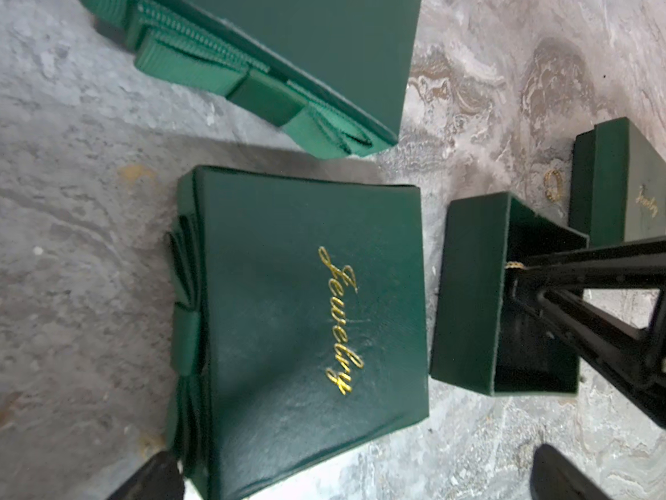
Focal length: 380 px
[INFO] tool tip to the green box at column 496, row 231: 110 mm
